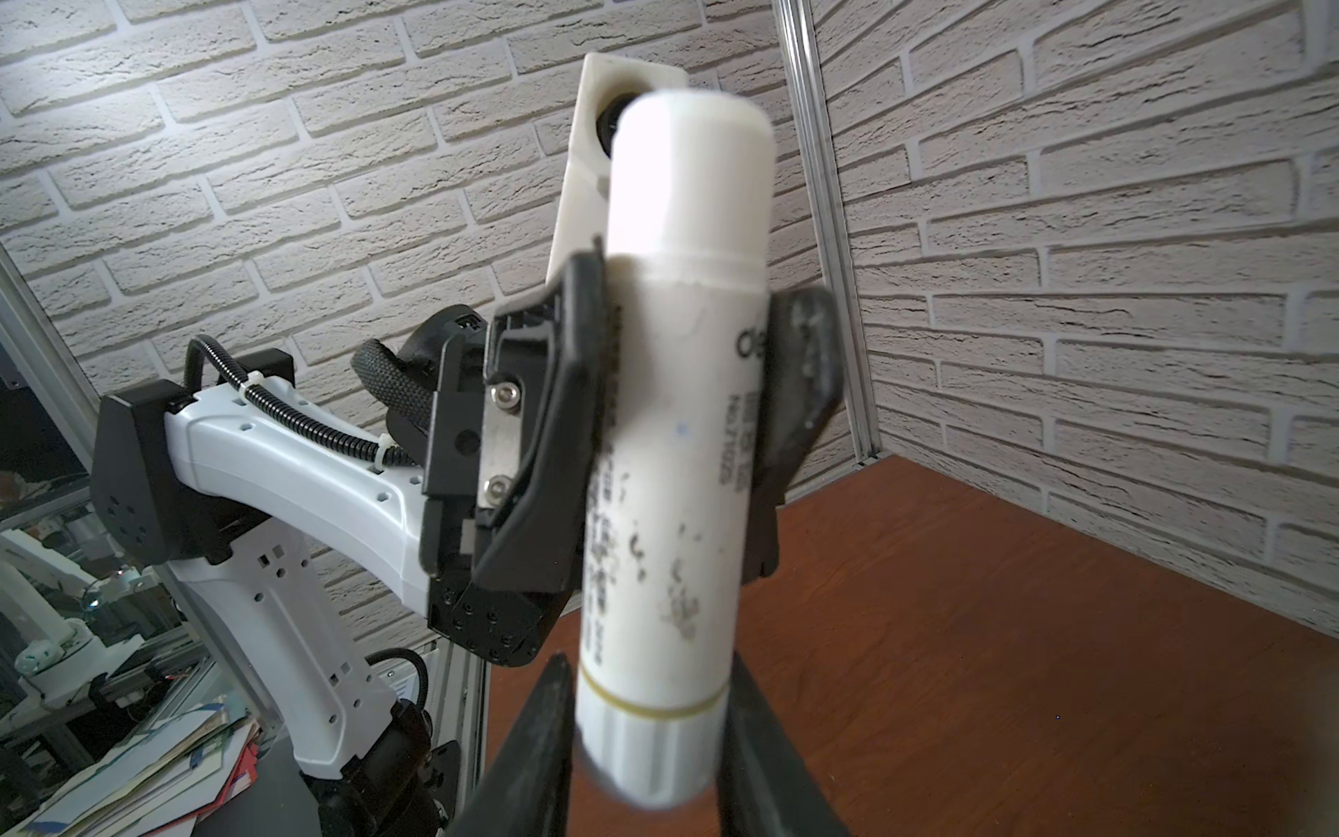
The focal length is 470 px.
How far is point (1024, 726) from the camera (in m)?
0.38
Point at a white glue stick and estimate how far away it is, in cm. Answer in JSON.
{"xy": [694, 146], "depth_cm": 5.5}
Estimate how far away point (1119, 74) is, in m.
0.40
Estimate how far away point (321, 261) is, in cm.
59.5
